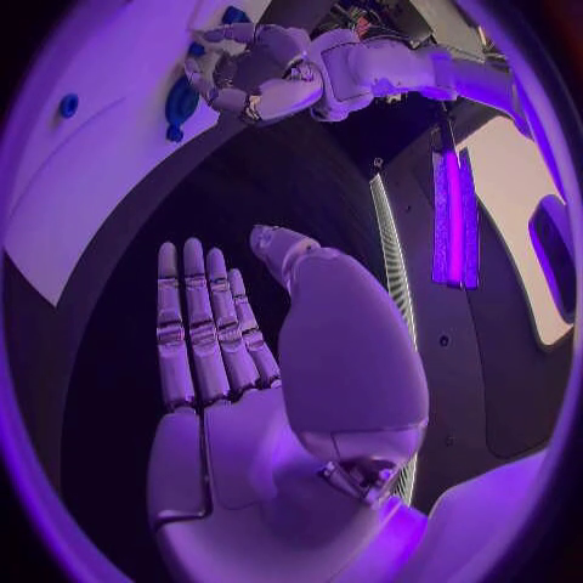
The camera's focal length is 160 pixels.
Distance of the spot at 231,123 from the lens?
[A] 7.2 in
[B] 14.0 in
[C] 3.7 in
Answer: [B] 14.0 in
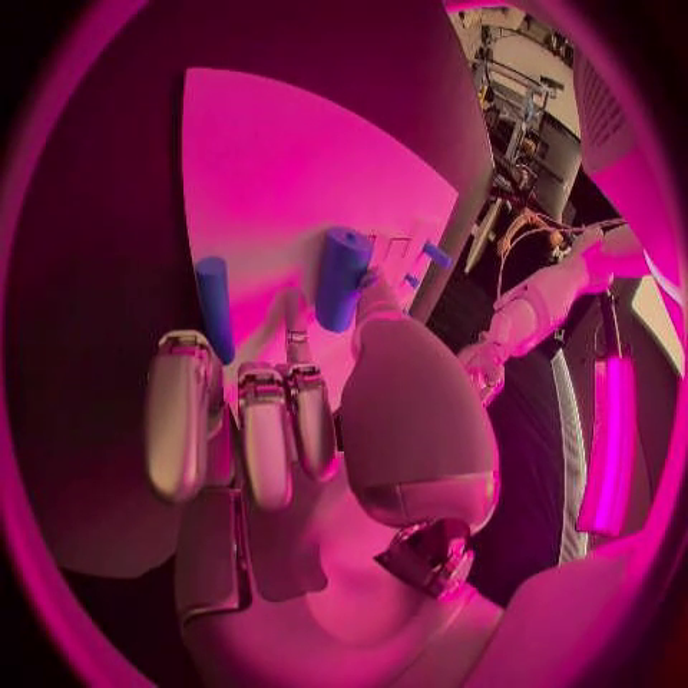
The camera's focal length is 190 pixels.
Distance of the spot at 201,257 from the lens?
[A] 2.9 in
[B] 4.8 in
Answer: [A] 2.9 in
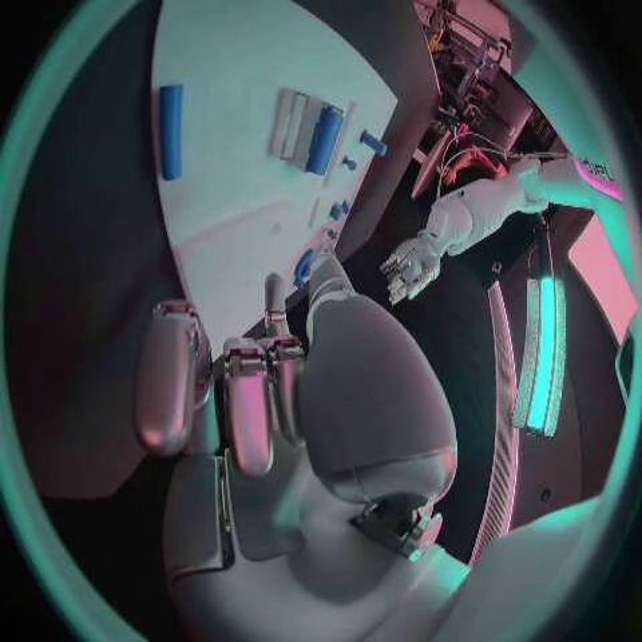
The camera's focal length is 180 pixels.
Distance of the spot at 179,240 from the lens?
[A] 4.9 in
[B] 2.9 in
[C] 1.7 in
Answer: [A] 4.9 in
